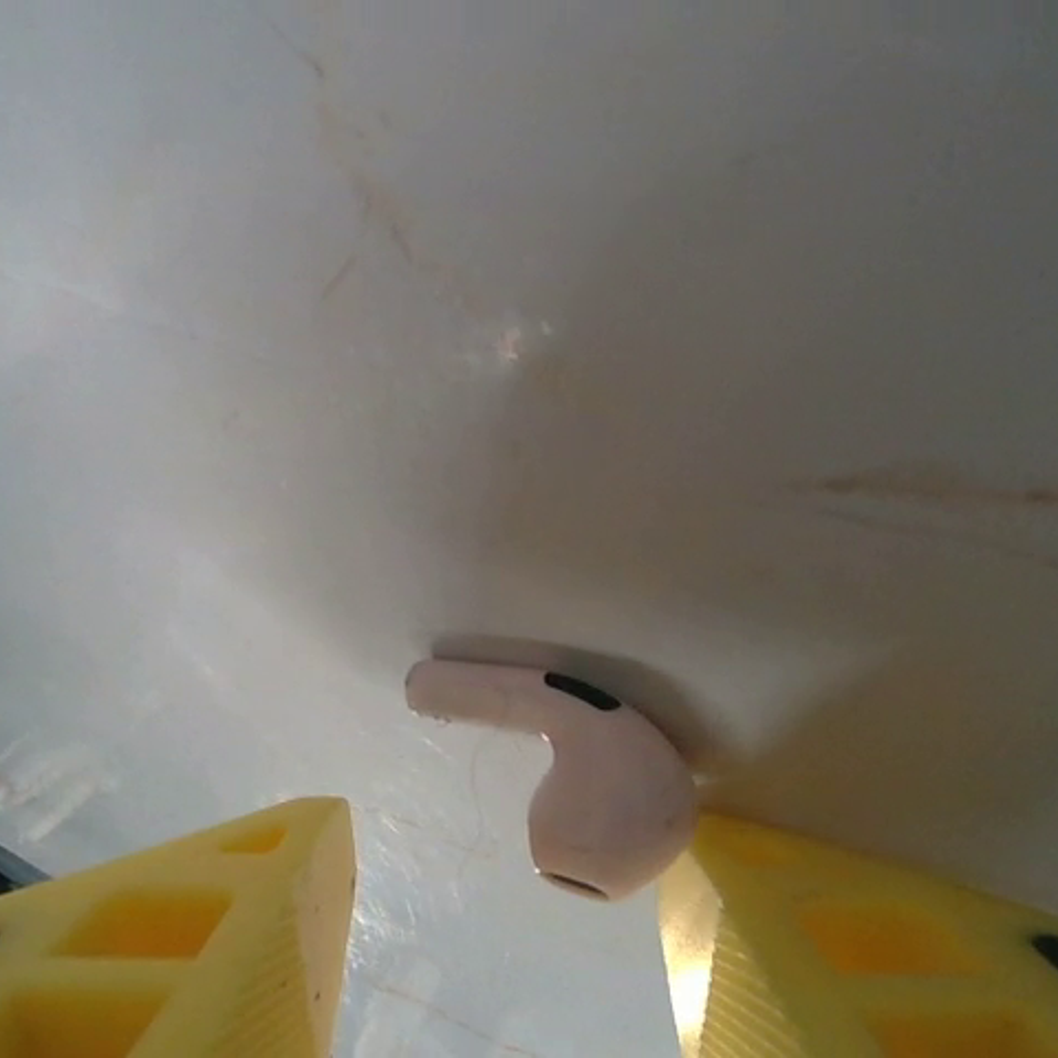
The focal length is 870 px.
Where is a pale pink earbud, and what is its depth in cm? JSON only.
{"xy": [616, 799], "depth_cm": 7.6}
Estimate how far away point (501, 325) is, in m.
0.064
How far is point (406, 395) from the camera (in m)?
0.073
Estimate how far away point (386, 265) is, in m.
0.066
